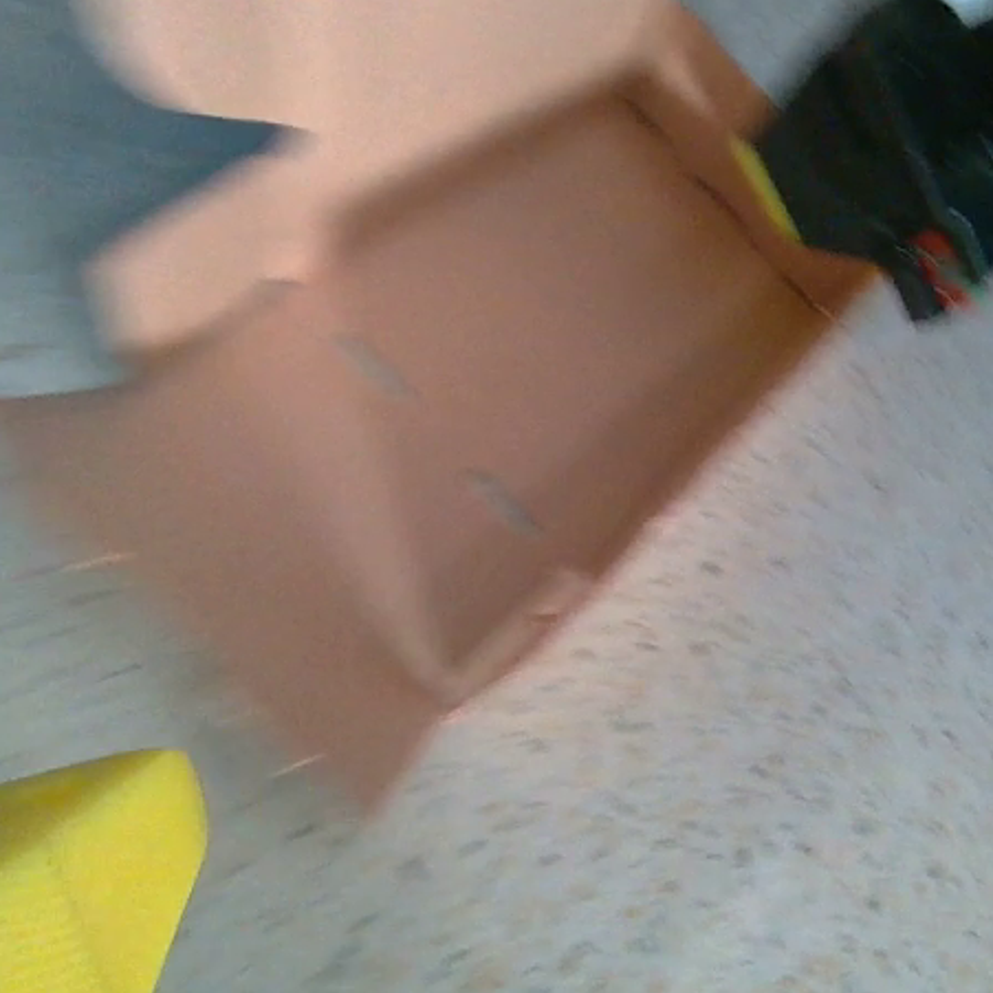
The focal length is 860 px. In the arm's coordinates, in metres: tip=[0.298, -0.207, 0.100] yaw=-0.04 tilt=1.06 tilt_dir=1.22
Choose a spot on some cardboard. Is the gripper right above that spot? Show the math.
Cardboard: at (377, 481)
Spot straight below the gripper: (399, 866)
Offset right in the image ~ -0.015 m
Offset up in the image ~ 0.078 m
Image right, in the arm's axes = (cos(yaw), sin(yaw)) = (cos(-0.04), sin(-0.04)) = (0.999, -0.040)
Image up, in the arm's axes = (-sin(yaw), cos(yaw)) = (0.040, 0.999)
Move = offset right * image right + offset up * image up = -0.015 * (0.999, -0.040) + 0.078 * (0.040, 0.999) = (-0.012, 0.079) m
New position = tip + move = (0.298, -0.207) + (-0.012, 0.079) = (0.286, -0.128) m
Distance to move = sqrt((-0.012)**2 + 0.079**2) = 0.080 m
Lined up (within 0.02 m)? 0.080 >= 0.02, so no
